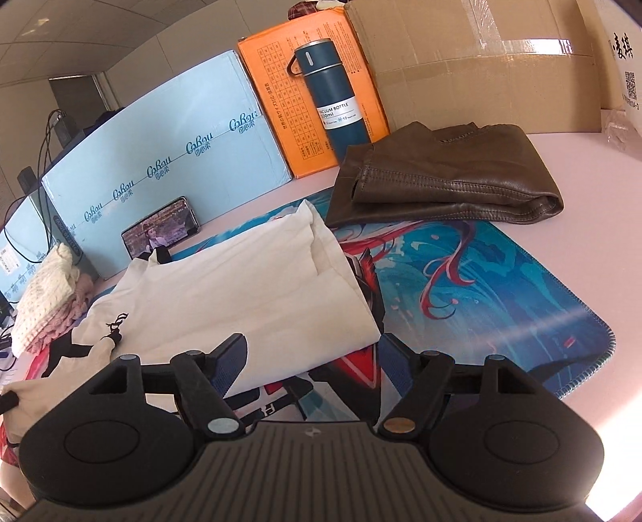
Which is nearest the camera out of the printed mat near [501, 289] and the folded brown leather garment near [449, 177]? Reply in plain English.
The printed mat near [501, 289] and the folded brown leather garment near [449, 177] differ in depth, and the closer of them is the printed mat.

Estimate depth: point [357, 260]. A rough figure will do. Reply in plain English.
The camera is separated from point [357, 260] by 27 centimetres.

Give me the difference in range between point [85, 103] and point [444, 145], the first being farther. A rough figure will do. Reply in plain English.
Taking point [444, 145] as the reference, point [85, 103] is farther away by 225 centimetres.

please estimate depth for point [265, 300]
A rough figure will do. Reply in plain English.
Relative to the camera, point [265, 300] sits at a depth of 26 centimetres.

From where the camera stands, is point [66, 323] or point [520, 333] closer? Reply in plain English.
For point [66, 323] versus point [520, 333], closer to the camera is point [520, 333].

